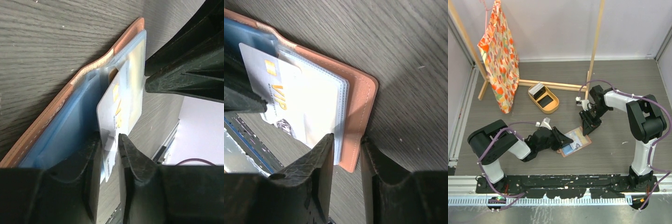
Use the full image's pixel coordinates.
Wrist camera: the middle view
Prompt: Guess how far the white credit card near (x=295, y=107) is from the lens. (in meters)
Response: 0.159 meters

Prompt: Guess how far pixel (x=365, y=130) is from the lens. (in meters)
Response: 0.137 meters

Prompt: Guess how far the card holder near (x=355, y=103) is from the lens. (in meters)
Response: 0.126 meters

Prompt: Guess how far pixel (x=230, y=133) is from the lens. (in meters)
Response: 0.382 meters

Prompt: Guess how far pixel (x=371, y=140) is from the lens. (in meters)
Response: 0.138 meters

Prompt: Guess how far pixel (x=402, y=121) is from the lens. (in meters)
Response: 0.116 meters

